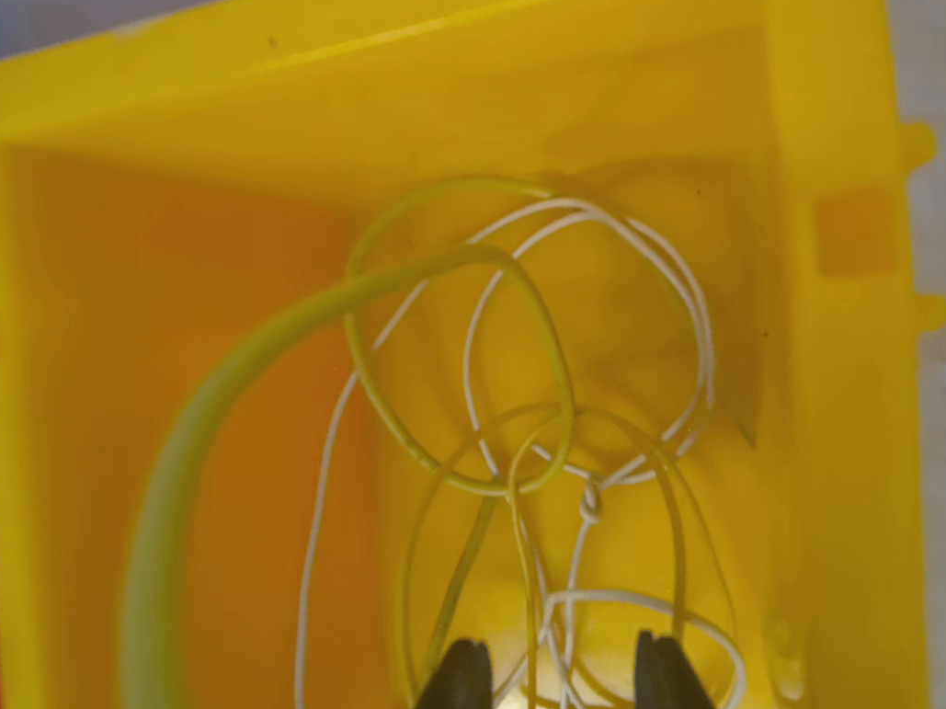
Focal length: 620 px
<question>Please give the three-axis offset from the jaws to the yellow bin at (362, 34). Use cm.</question>
<answer>left: 2.4 cm, up: 8.1 cm and forward: 1.4 cm</answer>
